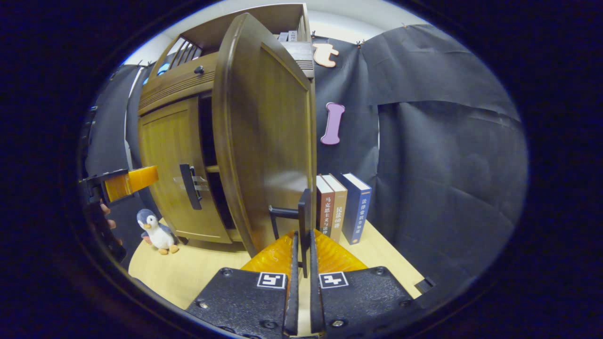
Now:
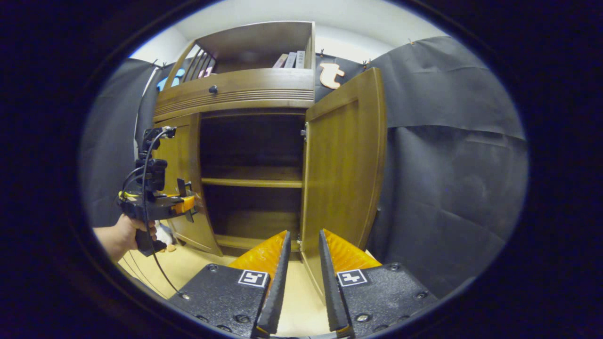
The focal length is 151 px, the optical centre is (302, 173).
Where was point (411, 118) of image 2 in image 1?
[413, 94]
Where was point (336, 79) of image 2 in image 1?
[330, 58]
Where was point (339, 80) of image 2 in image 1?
[334, 59]
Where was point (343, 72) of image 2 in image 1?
[337, 52]
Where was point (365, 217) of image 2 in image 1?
moved
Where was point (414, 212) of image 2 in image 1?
[423, 190]
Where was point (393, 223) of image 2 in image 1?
[401, 202]
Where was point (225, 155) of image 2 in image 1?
hidden
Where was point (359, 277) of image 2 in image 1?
on the gripper
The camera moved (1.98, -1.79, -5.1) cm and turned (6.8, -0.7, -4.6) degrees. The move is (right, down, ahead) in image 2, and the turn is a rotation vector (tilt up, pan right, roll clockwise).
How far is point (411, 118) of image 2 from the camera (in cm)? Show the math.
Match in image 1: (413, 94)
Lens distortion: too large to triangulate
Depth by eye ≈ 58.1 cm
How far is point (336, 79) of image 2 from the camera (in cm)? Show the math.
Match in image 1: (330, 58)
Lens distortion: too large to triangulate
Depth by eye ≈ 96.7 cm
